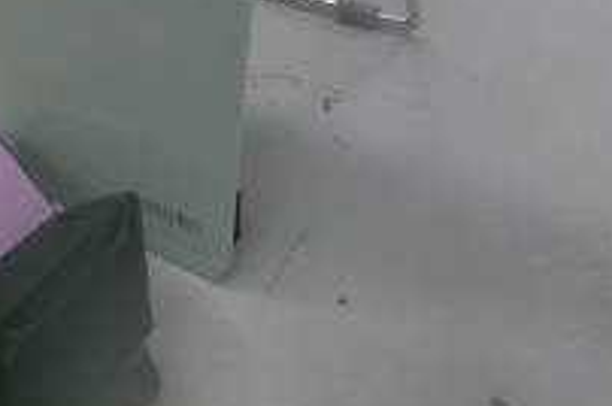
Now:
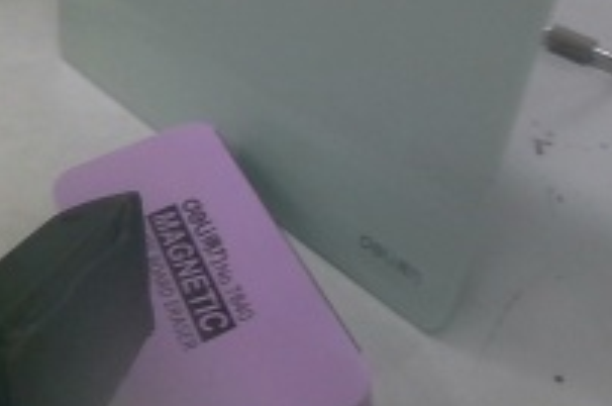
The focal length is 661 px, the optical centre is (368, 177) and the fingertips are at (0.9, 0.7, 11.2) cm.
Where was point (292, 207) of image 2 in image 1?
[64, 177]
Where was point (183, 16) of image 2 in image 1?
out of view
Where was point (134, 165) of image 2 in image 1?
out of view
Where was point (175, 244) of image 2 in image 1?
out of view
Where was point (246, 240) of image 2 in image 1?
[6, 210]
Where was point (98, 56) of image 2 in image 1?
out of view
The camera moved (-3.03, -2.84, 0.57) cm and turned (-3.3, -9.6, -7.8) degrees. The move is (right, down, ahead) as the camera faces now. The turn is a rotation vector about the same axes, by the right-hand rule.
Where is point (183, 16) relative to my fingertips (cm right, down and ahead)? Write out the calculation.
Same point in image 1: out of view, so can't triangulate
Estimated depth ≈ 22.1 cm
Right of the camera = (x - centre x) · depth / focal length = (183 - 368) · 22.1 / 661 = -6.2 cm
Down from the camera = (y - centre y) · depth / focal length = (16 - 177) · 22.1 / 661 = -5.4 cm
From the fingertips = (right, down, depth) - fingertips = (-6.2, -5.4, 22.1) - (0.9, 0.7, 11.2) = (-7.1, -6.1, 10.9) cm
If I closed now, would that point be between the fingertips? no
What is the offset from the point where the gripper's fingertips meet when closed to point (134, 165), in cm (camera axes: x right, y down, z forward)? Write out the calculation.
Same point in image 1: out of view, so can't triangulate
Estimated depth ≈ 19.5 cm
Right of the camera = (x - centre x) · depth / focal length = (134 - 368) · 19.5 / 661 = -6.9 cm
Down from the camera = (y - centre y) · depth / focal length = (165 - 177) · 19.5 / 661 = -0.4 cm
From the fingertips = (right, down, depth) - fingertips = (-6.9, -0.4, 19.5) - (0.9, 0.7, 11.2) = (-7.8, -1.1, 8.3) cm
If I closed now, would that point be between the fingertips? no
